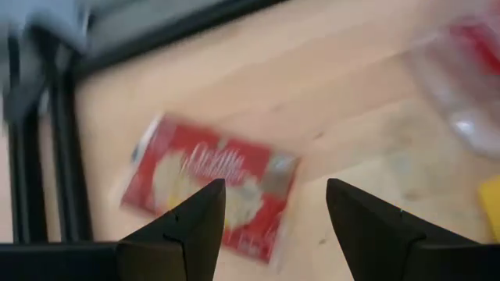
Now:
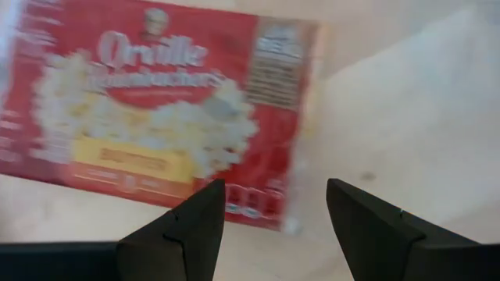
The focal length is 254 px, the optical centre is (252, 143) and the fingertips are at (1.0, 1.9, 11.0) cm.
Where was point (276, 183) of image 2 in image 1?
[270, 236]
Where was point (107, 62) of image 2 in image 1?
[195, 158]
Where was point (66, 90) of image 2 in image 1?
[171, 169]
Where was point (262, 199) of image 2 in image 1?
[262, 243]
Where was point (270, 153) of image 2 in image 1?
[269, 219]
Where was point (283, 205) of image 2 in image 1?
[272, 249]
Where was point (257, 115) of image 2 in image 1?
[265, 197]
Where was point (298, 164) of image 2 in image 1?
[285, 227]
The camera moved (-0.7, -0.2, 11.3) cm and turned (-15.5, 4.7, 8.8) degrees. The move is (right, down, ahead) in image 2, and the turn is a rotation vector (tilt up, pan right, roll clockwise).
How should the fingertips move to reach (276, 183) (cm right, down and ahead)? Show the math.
Match in image 1: (270, 236)
Lens distortion: small
Without the rotation = (270, 236) rotated by (15.5, -4.7, -8.8) degrees = (257, 161)
Shift in y = 161 - 183 = -22 px
Pixels from centre = 161 - 143 = 18 px
Depth = (focal length * move down - pixels from centre * move ahead) / shift = (254 * (-0.2) - 18 * 11.3) / (-22) = (-50.8 - 203.4) / (-22) = -254.2 / (-22) = 11.6 cm
Right of the camera = (x - centre x) * depth / focal length = (276 - 252) * 11.6 / 254 = 1.1 cm
Down from the camera = (y - centre y) * depth / focal length = (183 - 143) * 11.6 / 254 = 1.8 cm
From the fingertips = (right, down, depth) - fingertips = (1.1, 1.8, 11.6) - (1.0, 1.9, 11.0) = (0.1, -0.1, 0.6) cm
Would the fingertips close on that exact spot? maybe
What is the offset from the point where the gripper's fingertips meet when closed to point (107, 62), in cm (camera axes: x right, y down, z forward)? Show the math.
Match in image 1: (195, 158)
Lens distortion: small
Without the rotation = (195, 158) rotated by (15.5, -4.7, -8.8) degrees = (169, 99)
Shift in x = 169 - 107 = 62 px
Pixels from centre = 169 - 252 = -83 px
Depth = (focal length * move right - pixels from centre * move ahead) / shift = (254 * (-0.7) - (-83) * 11.3) / 62 = (-177.8 - (-937.9)) / 62 = 760.1 / 62 = 12.3 cm
Right of the camera = (x - centre x) * depth / focal length = (107 - 252) * 12.3 / 254 = -7.0 cm
Down from the camera = (y - centre y) * depth / focal length = (62 - 143) * 12.3 / 254 = -3.9 cm
From the fingertips = (right, down, depth) - fingertips = (-7.0, -3.9, 12.3) - (1.0, 1.9, 11.0) = (-8.0, -5.8, 1.3) cm
Would the fingertips close on that exact spot? no
